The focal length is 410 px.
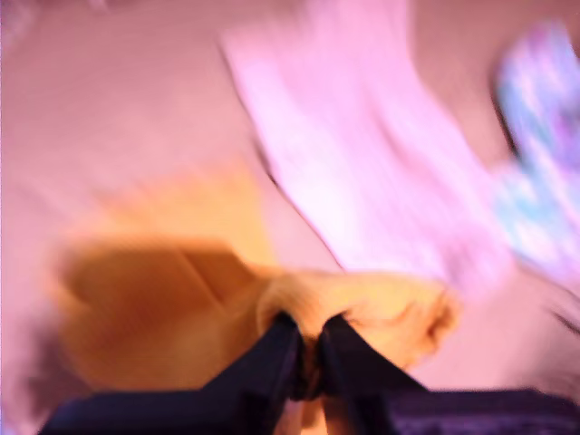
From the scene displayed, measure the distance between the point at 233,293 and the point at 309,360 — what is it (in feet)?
0.389

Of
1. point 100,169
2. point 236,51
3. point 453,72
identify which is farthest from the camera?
point 453,72

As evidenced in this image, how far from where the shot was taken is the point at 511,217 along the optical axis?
0.257 metres

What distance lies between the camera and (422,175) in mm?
248

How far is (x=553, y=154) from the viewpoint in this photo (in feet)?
0.915

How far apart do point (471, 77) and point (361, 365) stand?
29.9cm

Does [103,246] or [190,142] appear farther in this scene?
[190,142]

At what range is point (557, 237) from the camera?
0.258 meters

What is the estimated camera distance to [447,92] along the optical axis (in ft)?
1.018

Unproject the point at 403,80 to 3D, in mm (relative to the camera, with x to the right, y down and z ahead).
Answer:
(75, -99, 286)

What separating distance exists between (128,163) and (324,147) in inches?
4.65

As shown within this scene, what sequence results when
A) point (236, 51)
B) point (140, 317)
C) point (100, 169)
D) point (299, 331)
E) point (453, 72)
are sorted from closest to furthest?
point (299, 331)
point (140, 317)
point (100, 169)
point (236, 51)
point (453, 72)

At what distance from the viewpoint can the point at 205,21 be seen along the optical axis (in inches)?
11.65

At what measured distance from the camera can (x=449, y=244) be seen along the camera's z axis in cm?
24.7

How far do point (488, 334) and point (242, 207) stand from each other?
0.541ft

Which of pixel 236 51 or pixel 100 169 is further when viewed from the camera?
pixel 236 51

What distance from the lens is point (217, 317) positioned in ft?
0.699

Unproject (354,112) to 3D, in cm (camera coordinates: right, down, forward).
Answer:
(3.6, -6.8, 25.3)

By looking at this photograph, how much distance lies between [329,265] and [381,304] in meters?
0.110

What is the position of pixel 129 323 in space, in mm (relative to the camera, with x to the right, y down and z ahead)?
(-85, 52, 209)

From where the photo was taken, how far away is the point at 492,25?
0.349 meters

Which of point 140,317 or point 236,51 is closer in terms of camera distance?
point 140,317

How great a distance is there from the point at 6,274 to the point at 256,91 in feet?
0.576
